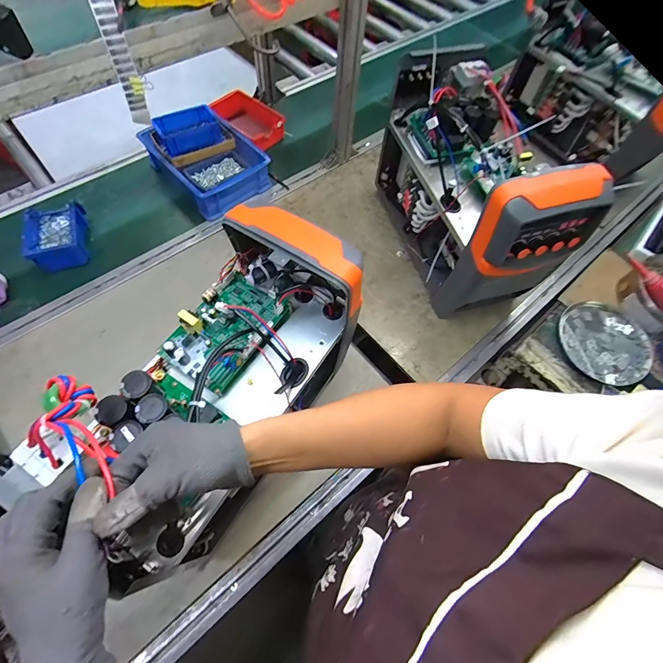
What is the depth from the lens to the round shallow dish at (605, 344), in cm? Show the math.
Edges: (560, 344), (652, 344)
True size across the line of sight ≈ 20.4 cm
Apparent size = 652 - 560 = 92 px
Focal length ≈ 360 px
Depth = focal length · true size / apparent size = 360 · 20.4 / 92 = 79.8 cm
